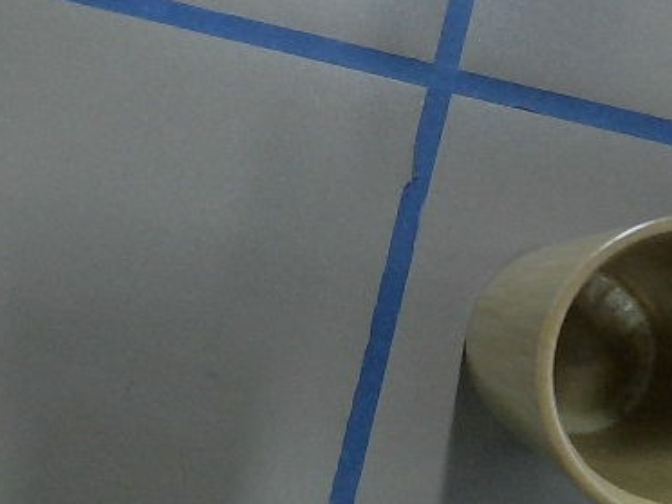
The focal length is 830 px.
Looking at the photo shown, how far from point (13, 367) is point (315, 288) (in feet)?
0.406

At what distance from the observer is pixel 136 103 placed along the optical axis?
0.342 metres

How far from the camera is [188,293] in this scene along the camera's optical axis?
1.108 feet

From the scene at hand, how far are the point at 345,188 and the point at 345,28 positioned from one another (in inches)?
2.60

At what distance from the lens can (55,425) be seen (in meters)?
0.335

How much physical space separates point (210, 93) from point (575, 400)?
0.193 metres

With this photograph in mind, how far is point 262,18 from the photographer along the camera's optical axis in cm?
34.4

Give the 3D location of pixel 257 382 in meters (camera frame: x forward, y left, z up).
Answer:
(0.335, 0.031, -0.052)

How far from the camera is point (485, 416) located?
33.4 centimetres

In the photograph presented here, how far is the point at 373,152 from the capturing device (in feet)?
1.117

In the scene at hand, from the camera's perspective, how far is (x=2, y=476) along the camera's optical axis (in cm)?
33.4

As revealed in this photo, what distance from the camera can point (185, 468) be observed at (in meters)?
0.333

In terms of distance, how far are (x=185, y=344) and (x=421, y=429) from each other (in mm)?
101

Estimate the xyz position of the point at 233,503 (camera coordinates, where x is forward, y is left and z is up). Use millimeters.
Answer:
(333, 41, -100)

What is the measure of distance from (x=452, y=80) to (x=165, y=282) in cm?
14.3

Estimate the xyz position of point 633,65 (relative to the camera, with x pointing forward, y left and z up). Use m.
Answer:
(0.342, -0.123, 0.077)

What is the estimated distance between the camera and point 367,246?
338mm

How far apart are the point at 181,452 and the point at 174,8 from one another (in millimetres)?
179
